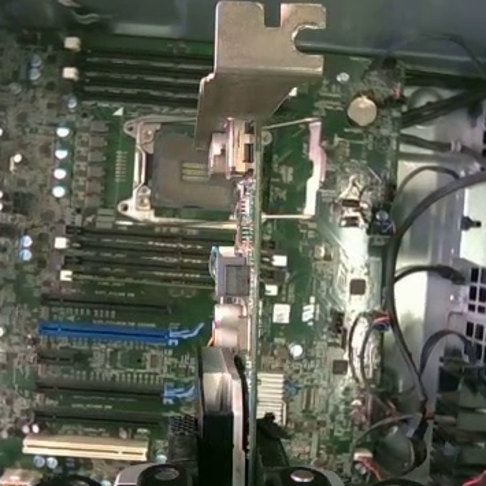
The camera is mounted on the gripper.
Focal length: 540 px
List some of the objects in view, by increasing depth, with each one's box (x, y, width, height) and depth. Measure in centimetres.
- black power cable: [419, 329, 59, 47]; 38.2 cm
- black power cable: [394, 264, 73, 21]; 39.3 cm

